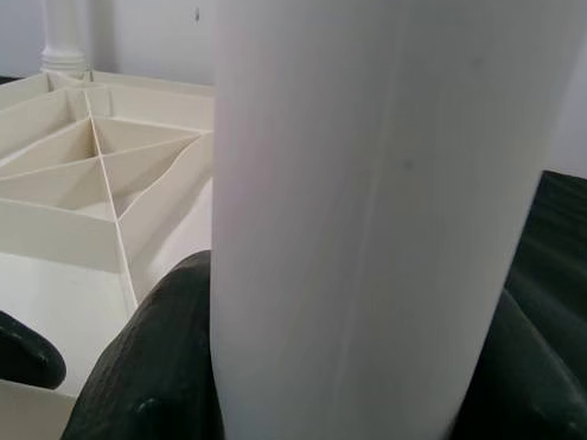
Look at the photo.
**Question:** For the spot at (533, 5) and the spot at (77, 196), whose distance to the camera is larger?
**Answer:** The spot at (77, 196).

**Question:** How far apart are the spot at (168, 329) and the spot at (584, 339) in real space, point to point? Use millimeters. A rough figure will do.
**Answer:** Around 263 mm.

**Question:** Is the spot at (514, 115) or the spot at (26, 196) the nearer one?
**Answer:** The spot at (514, 115).

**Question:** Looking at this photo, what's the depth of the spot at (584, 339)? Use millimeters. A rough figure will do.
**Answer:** Around 255 mm.

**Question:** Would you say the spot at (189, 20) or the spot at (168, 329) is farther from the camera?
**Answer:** The spot at (189, 20).

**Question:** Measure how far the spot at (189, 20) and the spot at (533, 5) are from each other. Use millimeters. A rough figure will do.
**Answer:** Around 582 mm.

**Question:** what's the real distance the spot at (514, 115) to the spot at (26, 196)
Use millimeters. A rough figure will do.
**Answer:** Around 300 mm.

